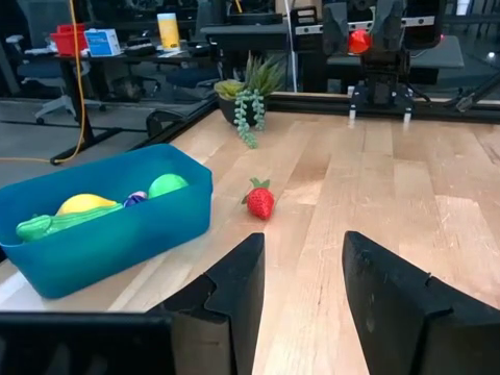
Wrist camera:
> one word, left or right: which side of the green toy vegetable at x=40, y=227 is the red strawberry at x=259, y=199 on in the picture?
Right.
> Which way across the photo must the red strawberry at x=259, y=199 be dragged so that it reaches the blue tupperware at x=89, y=251? Answer right or left.
Left.
> robot gripper, avoid the blue tupperware at x=89, y=251: which vertical image direction?
Up.
